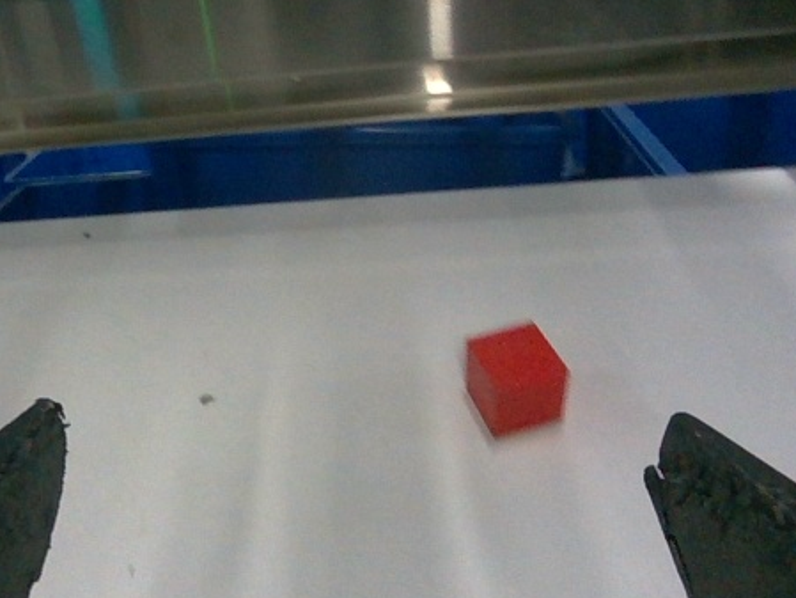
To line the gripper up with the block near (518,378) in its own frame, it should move 8.9 centimetres to the right and 13.3 centimetres down.
